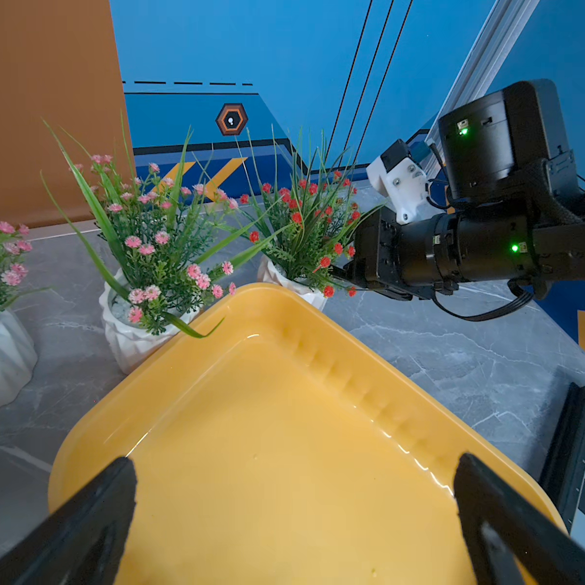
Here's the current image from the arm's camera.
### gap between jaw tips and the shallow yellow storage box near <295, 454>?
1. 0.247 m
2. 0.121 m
1. 0.247 m

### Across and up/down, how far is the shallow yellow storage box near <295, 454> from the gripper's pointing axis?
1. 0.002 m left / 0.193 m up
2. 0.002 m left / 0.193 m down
2. 0.002 m left / 0.193 m down

